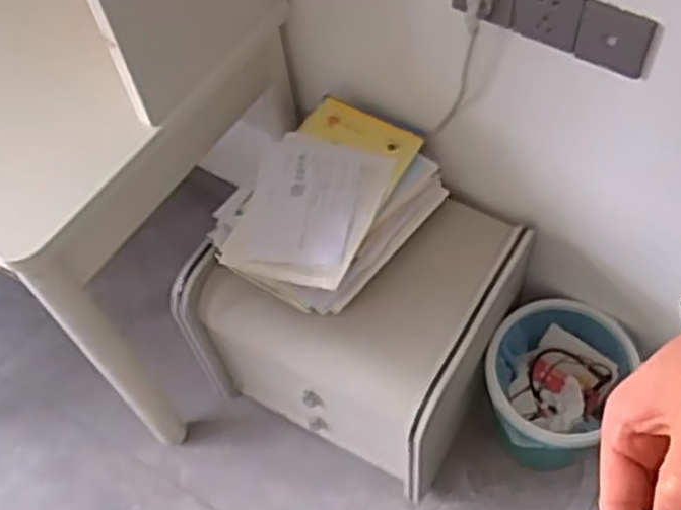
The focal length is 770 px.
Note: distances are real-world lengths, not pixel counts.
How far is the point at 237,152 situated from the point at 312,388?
611 mm

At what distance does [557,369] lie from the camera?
1.386 meters

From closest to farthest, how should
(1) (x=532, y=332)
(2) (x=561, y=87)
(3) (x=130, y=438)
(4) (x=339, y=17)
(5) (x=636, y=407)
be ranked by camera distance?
(5) (x=636, y=407) < (2) (x=561, y=87) < (4) (x=339, y=17) < (1) (x=532, y=332) < (3) (x=130, y=438)

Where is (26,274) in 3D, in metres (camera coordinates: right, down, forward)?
(-0.371, 0.023, 0.962)

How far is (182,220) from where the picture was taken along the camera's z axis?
1.700m

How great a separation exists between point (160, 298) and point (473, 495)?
2.471 feet

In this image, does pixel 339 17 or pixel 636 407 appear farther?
pixel 339 17

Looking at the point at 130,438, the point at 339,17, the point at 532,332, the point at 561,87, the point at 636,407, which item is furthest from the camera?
the point at 130,438

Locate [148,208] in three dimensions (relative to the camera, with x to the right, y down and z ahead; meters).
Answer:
(-0.267, -0.066, 1.114)

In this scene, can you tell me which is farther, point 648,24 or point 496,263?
point 496,263

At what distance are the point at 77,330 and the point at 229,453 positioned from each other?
47.0cm

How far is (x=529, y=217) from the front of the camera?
1.216 m

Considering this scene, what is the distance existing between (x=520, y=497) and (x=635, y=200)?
2.121 feet

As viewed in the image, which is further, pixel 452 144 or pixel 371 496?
pixel 371 496

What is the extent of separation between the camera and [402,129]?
3.873ft

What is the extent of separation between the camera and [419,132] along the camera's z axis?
1206 millimetres

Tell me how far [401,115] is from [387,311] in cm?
31.3

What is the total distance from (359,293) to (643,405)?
787 mm

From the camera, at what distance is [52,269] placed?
3.267ft

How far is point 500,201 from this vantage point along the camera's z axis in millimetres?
1221

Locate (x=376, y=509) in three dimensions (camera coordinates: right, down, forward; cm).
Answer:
(6.7, 47.3, 143.1)

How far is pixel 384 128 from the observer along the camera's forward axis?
1189mm

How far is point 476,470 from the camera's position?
1.438 meters
